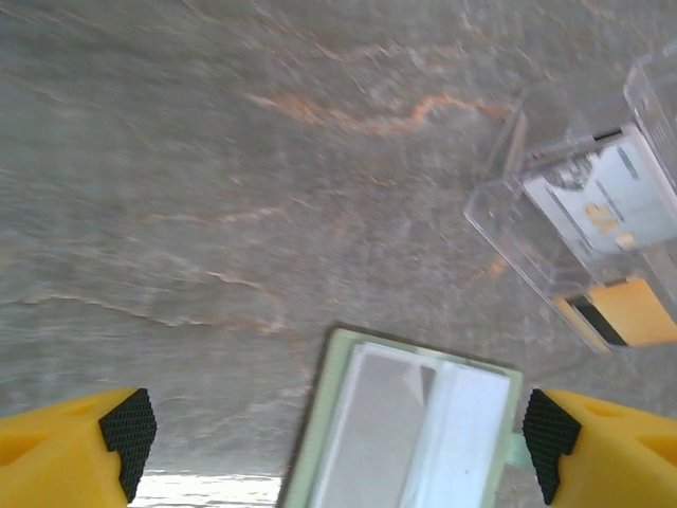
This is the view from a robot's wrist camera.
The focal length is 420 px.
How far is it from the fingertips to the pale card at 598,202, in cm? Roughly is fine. 22 cm
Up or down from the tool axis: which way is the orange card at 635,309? down
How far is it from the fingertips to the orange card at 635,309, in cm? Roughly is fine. 29 cm
